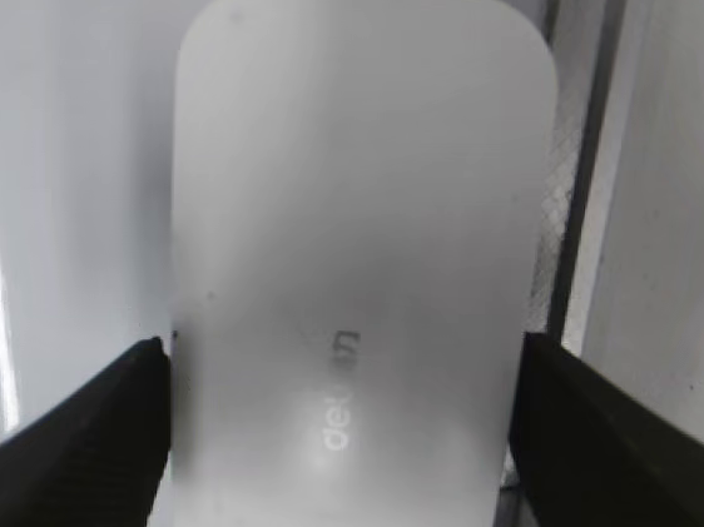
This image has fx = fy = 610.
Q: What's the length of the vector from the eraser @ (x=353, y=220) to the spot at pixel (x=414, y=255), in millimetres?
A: Approximately 12 mm.
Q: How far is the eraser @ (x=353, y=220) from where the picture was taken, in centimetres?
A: 10.5 cm, roughly.
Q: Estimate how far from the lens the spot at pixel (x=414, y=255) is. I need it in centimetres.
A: That's 10.6 cm.
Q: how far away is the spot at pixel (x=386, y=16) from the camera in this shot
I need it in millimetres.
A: 101 mm from the camera.
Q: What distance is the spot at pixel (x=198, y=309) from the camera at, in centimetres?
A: Depth: 11.0 cm.
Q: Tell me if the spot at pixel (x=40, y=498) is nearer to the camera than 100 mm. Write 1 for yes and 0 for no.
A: 1
